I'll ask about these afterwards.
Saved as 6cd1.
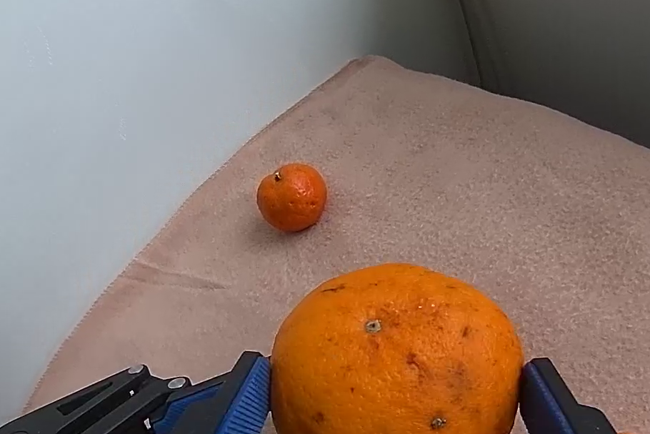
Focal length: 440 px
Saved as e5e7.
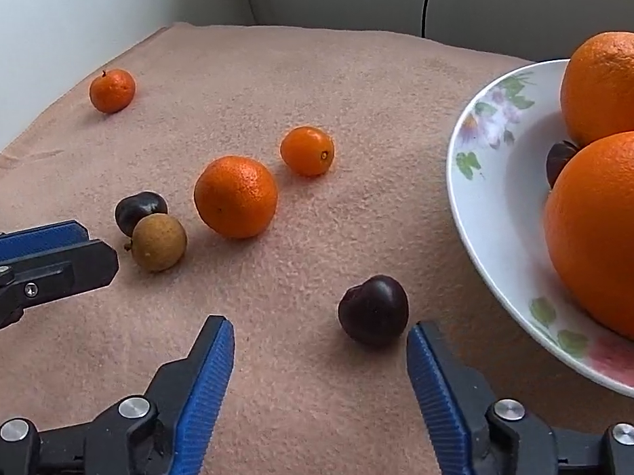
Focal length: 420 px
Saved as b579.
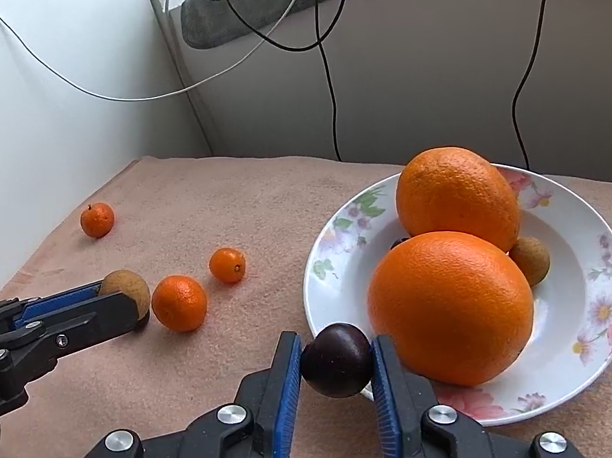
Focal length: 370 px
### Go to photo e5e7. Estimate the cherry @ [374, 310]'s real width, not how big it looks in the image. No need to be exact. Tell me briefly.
It measures about 1 inch.

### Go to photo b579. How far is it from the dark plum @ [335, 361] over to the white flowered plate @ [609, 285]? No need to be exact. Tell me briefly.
The distance is about 6 inches.

